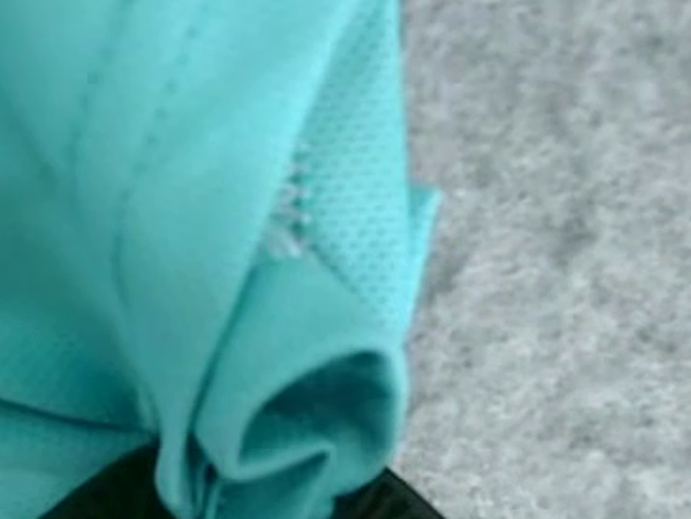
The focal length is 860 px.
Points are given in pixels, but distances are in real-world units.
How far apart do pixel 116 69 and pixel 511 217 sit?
0.170 feet

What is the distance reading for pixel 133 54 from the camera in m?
0.083

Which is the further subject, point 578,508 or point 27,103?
point 578,508

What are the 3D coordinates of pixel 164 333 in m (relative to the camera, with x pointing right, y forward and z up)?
(-0.020, 0.093, -0.008)

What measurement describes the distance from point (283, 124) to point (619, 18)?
0.044 m

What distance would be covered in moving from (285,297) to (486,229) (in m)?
0.031

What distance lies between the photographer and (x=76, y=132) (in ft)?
0.284

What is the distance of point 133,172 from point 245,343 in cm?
2.1

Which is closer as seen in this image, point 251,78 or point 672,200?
point 251,78

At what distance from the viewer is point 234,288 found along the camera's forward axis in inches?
3.53

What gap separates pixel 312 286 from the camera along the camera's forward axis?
92 mm

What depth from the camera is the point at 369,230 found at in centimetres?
9.2

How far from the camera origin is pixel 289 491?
103 mm

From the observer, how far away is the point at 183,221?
0.088 meters

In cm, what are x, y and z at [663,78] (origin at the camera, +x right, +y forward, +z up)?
(3.8, 10.4, 2.1)

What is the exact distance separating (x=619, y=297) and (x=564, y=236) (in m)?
0.011

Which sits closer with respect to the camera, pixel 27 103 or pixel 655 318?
pixel 27 103

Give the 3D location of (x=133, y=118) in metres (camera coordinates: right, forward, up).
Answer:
(-0.021, 0.085, 0.014)

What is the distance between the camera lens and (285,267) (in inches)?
3.63

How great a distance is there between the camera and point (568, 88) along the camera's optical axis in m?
0.105

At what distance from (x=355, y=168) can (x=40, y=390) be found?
48mm
